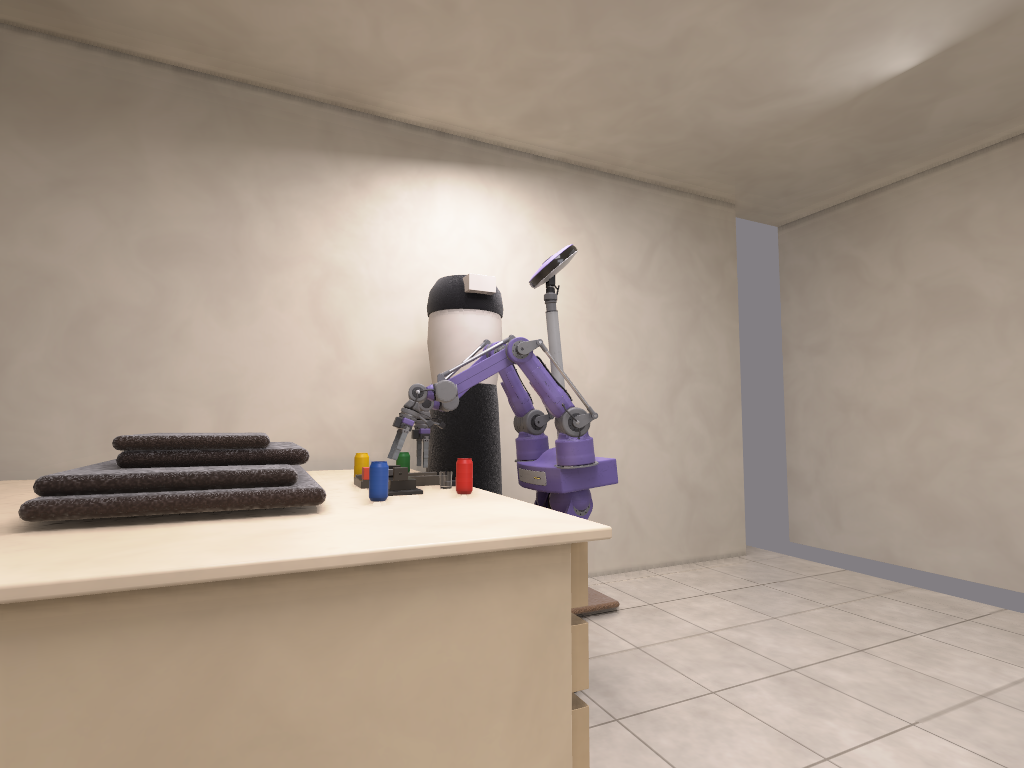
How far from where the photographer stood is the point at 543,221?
3609 millimetres

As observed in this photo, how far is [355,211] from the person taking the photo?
3072 mm

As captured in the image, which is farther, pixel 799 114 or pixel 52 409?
pixel 799 114

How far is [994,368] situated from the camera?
134.79 inches

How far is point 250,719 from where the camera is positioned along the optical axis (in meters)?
0.956

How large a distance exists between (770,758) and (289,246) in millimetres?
3040

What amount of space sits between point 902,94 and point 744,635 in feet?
9.954

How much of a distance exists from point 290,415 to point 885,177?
14.537 feet

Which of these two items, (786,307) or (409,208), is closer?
(409,208)

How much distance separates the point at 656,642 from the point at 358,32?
3186 mm

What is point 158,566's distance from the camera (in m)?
0.874

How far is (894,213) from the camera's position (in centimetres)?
400.4

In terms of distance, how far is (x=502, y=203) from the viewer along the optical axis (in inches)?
137.18

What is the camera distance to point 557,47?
2.593m

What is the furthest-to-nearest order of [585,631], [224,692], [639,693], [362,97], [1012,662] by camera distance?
[362,97] > [1012,662] > [639,693] > [585,631] > [224,692]

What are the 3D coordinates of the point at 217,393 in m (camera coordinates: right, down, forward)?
(-1.499, 0.048, 2.708)

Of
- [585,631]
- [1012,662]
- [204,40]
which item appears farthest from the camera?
[204,40]

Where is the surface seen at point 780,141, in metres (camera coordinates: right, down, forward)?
(1.736, -1.568, 3.442)

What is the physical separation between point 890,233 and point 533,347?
3604mm

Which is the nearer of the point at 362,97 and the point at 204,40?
the point at 204,40

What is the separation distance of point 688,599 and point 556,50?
10.026 feet

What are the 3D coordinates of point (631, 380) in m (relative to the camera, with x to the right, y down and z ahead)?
(0.860, -0.025, 3.831)

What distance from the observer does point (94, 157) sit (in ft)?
8.389
